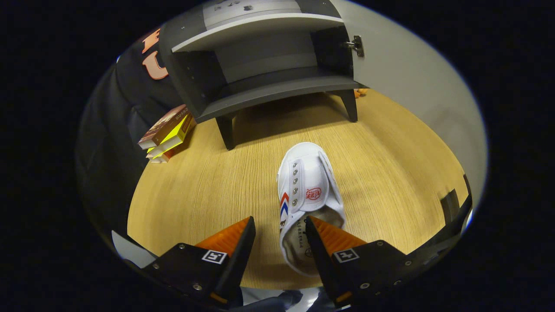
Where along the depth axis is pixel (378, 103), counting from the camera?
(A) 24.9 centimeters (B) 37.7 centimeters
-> B
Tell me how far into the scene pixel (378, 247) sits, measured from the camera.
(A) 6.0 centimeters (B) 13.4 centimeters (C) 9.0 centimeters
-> A
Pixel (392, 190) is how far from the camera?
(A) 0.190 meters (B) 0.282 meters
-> A
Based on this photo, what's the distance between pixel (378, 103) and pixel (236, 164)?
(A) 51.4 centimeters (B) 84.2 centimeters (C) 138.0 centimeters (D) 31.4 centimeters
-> A
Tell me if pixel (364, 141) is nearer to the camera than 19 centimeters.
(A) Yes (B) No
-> B
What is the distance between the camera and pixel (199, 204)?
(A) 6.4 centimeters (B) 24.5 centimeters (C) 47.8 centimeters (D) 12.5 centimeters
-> B
